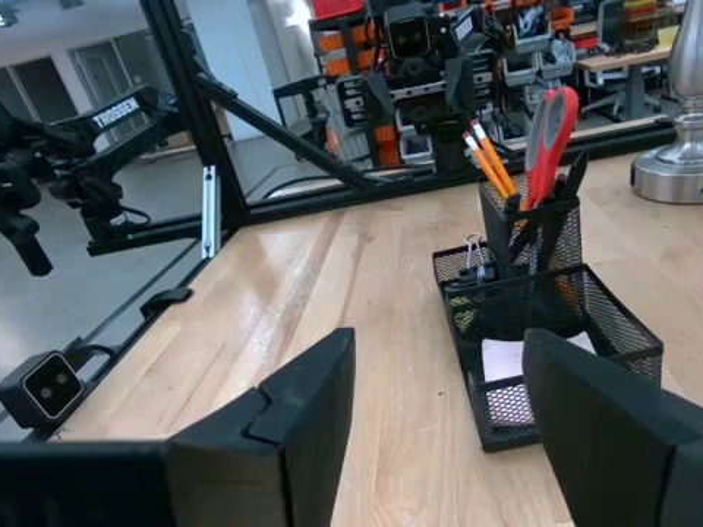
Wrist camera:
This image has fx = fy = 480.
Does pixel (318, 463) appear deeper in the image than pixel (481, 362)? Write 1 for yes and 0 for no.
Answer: 0
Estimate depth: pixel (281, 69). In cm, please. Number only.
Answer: 503.4
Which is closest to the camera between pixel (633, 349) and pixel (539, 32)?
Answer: pixel (633, 349)
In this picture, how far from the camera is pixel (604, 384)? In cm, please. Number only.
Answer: 7.2
